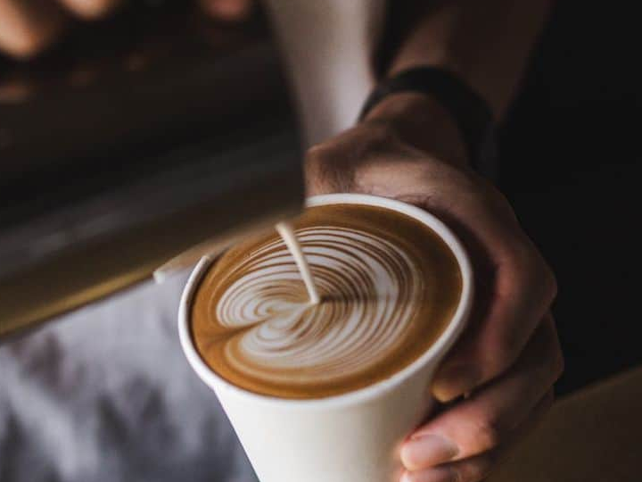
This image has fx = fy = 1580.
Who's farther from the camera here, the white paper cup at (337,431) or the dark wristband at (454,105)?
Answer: dark wristband
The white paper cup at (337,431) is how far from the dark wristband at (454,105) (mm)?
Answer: 189
